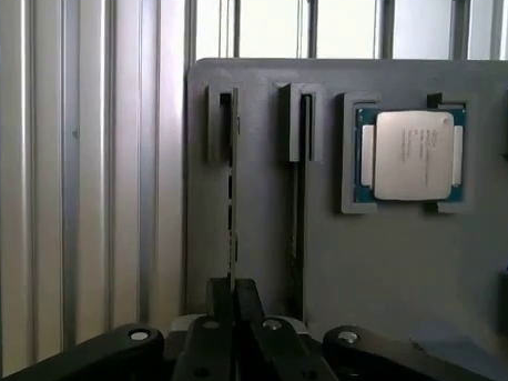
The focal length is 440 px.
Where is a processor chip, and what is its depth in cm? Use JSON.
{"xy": [414, 143], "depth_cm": 20.3}
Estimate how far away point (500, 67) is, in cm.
21.7
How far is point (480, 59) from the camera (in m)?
0.224
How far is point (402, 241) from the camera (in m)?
0.220
